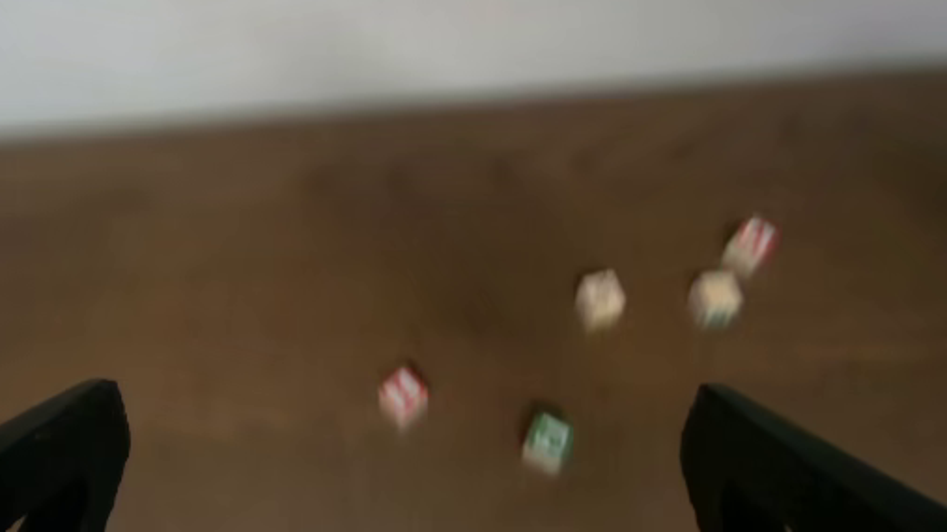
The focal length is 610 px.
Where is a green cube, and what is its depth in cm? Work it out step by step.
Pixel: (550, 432)
Edges: (536, 465), (560, 418)
Span in pixels = sqrt((560 - 536)^2 + (465 - 418)^2) = 53 px
True span: about 4.3 cm
Depth = focal length * true span / span in pixels = 610 * 4.3 / 53 = 49.5 cm
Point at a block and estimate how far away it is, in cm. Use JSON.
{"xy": [716, 295], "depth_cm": 53.8}
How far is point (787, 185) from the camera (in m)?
0.638
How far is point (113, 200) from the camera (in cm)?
64.1
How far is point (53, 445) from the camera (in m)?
0.077
